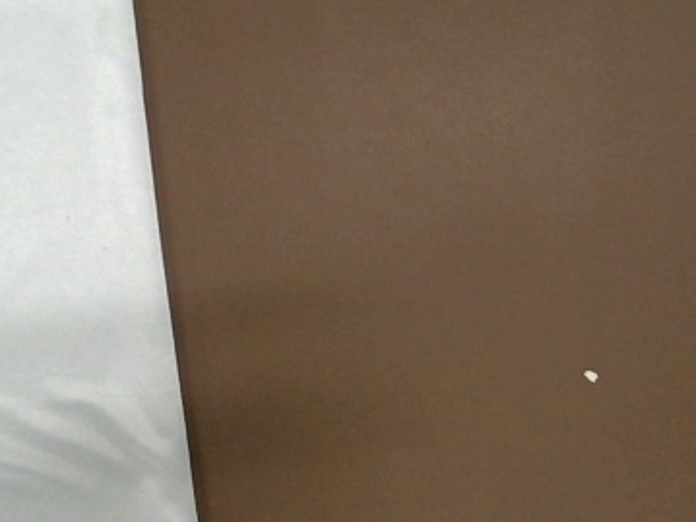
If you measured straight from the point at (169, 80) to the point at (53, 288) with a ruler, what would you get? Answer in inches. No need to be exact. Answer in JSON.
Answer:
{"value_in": 7}
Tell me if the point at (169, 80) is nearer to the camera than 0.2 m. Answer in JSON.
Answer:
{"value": false}
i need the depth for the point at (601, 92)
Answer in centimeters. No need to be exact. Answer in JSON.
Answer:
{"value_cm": 53}
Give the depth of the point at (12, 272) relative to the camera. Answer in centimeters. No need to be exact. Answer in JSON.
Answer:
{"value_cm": 54}
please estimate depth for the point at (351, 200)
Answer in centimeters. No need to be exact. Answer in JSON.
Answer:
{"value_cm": 53}
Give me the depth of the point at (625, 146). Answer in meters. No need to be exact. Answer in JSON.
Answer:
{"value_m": 0.53}
